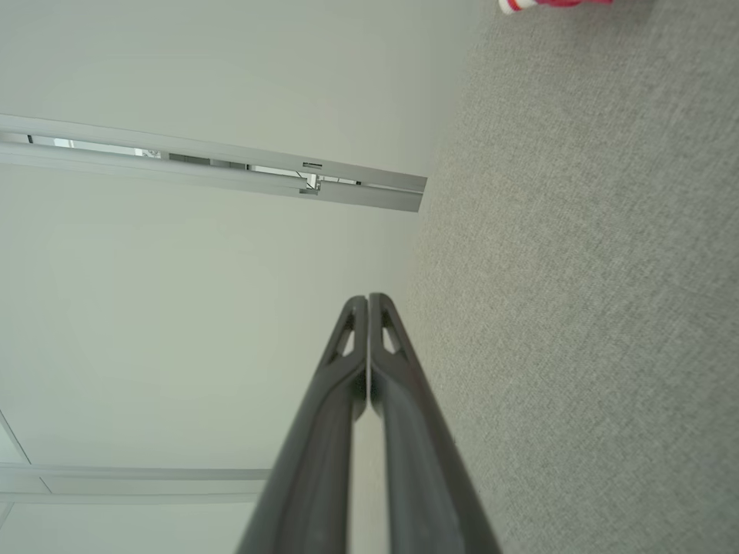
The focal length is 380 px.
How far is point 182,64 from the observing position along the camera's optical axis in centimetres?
58.8

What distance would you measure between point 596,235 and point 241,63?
0.614 m

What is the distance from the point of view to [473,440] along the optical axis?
0.869 feet

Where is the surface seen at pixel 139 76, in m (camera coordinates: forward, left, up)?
(0.589, 0.373, 0.326)

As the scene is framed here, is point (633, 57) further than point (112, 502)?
No

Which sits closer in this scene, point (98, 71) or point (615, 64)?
point (615, 64)

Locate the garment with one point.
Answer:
[549,3]

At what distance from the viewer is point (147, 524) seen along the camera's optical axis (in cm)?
110.5

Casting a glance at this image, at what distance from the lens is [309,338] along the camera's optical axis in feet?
3.045

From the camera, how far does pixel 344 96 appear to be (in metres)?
0.641

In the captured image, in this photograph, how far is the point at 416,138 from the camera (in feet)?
2.282

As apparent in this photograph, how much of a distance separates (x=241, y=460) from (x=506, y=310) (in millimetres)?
1174

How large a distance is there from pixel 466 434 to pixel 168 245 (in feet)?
2.242

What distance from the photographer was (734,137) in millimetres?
130

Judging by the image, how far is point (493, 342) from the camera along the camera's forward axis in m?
0.254

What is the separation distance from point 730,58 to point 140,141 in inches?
29.18

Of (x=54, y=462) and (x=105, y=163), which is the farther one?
(x=54, y=462)

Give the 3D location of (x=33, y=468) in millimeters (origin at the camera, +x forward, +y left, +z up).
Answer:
(1021, 971, -555)
